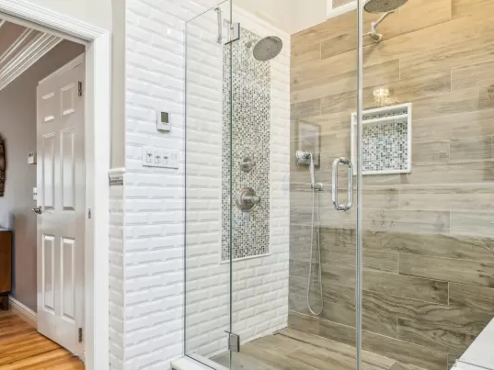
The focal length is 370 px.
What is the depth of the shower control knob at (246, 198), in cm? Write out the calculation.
Edges: (237, 207), (255, 191)
Physical span ≈ 15.1 cm
Apparent span = √((255 - 237)² + (207 - 191)²) = 24 px
Depth = focal length · physical span / apparent span = 370 · 15.1 / 24 = 232.8 cm
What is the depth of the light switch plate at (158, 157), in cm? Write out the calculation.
Edges: (142, 156), (179, 159)
Physical span ≈ 21.2 cm
Apparent span = √((179 - 142)² + (159 - 156)²) = 37 px
Depth = focal length · physical span / apparent span = 370 · 21.2 / 37 = 212.0 cm
